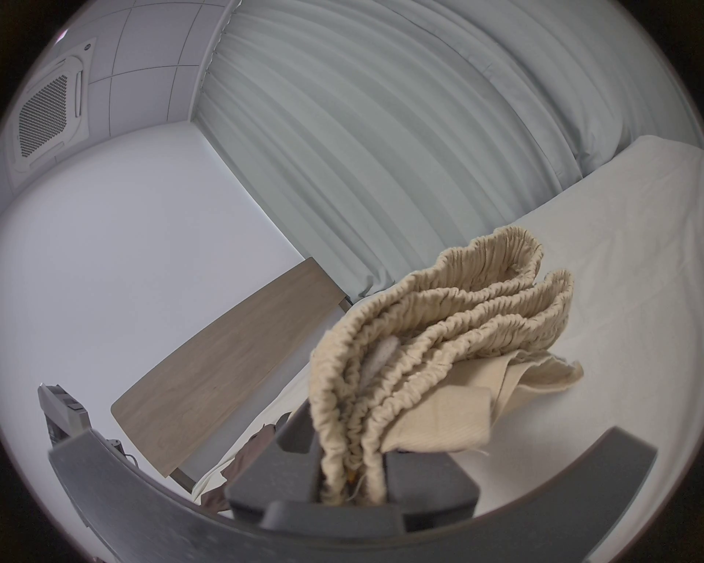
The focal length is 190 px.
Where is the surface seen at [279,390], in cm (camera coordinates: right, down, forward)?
(-37.1, 56.0, 86.8)

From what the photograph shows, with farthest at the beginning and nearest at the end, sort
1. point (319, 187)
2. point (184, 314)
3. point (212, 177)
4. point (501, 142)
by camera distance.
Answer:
1. point (212, 177)
2. point (319, 187)
3. point (184, 314)
4. point (501, 142)

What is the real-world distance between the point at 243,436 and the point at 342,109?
1573 millimetres

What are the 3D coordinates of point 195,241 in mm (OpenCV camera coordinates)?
(-972, -253, 966)

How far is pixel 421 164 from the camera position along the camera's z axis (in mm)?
743

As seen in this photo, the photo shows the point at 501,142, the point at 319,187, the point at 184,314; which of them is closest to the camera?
the point at 501,142

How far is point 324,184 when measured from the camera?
1.03 meters

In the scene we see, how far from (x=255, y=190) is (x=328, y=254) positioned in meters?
0.75

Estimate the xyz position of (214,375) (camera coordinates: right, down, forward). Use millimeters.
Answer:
(-643, 436, 719)

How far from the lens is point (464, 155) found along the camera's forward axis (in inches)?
24.69

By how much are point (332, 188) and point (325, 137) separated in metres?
0.29

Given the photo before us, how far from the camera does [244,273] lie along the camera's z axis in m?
1.09

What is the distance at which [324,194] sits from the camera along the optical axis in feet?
3.46

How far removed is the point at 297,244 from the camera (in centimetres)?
133.1

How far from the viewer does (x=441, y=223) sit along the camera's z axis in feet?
2.80

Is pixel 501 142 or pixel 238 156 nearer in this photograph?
pixel 501 142

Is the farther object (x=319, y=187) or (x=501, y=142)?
(x=319, y=187)

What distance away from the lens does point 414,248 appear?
979 millimetres

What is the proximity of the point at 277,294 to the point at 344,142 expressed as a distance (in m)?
0.93

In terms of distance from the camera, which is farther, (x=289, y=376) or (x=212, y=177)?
(x=212, y=177)

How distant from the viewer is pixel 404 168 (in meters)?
0.79

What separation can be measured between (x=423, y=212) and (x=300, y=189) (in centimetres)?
76.8

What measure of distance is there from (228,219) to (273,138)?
2.062ft
